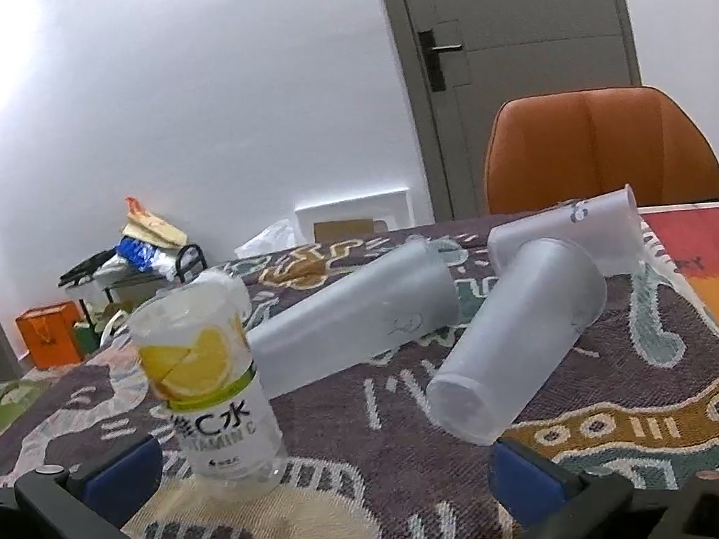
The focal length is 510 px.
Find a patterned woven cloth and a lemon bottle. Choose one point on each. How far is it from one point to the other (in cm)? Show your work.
Patterned woven cloth: at (380, 497), depth ≈ 28.2 cm
Lemon bottle: at (189, 335), depth ≈ 25.7 cm
Difference in the image plane ≈ 13.9 cm
Depth difference = 28.2 − 25.7 = 2.5 cm
Total distance = √(difference in the image plane² + depth difference²) = √(13.9² + 2.5²) = 14.1 cm
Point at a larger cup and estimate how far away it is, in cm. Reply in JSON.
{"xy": [552, 292], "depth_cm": 31.9}
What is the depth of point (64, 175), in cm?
219.7
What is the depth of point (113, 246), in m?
2.313
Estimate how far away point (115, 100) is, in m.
1.974
